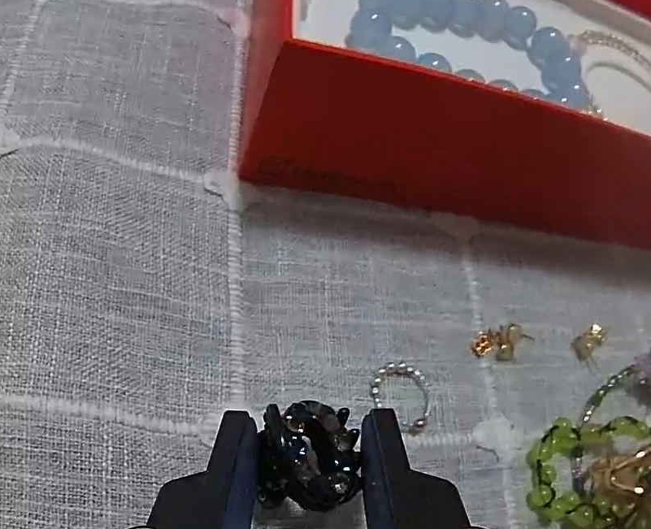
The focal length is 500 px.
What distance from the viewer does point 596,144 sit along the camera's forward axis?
0.155 meters

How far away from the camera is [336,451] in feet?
0.385

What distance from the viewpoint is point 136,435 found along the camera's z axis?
12.7cm

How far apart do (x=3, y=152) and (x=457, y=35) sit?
0.138 metres

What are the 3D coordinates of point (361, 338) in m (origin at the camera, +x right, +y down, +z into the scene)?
(0.010, 0.020, 0.158)

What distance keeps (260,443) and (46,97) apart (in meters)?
0.119

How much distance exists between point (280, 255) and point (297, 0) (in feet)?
0.235

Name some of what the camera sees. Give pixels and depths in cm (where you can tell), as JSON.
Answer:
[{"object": "dark blue-black crystal ring", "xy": [312, 456]}, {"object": "open red box", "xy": [479, 158], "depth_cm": 16.3}, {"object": "blue bead bracelet", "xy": [470, 23]}, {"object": "small silver bead ring", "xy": [401, 393]}]

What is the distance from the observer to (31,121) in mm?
154

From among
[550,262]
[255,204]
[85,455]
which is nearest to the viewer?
[85,455]

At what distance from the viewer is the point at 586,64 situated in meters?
0.191

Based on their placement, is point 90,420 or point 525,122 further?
point 525,122

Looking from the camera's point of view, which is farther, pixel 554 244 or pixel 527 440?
pixel 554 244

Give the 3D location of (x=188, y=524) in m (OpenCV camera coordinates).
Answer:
(-0.021, 0.041, 0.085)

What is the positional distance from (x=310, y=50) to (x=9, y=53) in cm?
10.6

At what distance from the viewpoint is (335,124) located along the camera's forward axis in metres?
0.151

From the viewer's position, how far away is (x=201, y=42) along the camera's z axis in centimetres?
18.8

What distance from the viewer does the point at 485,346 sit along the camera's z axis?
0.553ft
